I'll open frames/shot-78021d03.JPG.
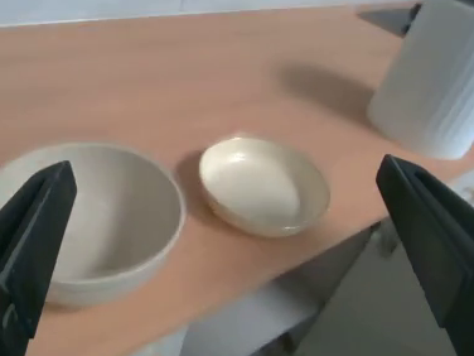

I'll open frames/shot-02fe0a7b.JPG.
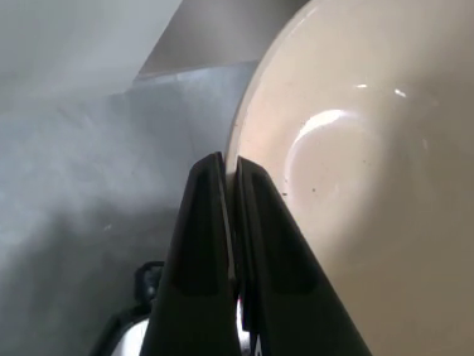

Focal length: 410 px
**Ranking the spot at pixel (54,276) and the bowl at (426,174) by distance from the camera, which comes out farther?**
The spot at pixel (54,276), it's more distant.

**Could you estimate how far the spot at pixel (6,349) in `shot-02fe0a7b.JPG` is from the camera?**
Estimated at 0.607 metres.

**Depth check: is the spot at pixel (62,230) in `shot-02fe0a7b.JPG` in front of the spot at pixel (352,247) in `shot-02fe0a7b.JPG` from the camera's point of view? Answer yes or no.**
No

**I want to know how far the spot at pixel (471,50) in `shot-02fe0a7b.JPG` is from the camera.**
Roughly 0.160 metres.

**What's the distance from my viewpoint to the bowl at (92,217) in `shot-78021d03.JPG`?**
I'd estimate 0.355 metres.

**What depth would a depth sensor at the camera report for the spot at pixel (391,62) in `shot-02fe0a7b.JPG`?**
0.167 metres or so.

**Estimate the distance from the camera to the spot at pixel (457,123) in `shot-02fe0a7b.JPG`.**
It's roughly 0.179 metres from the lens.

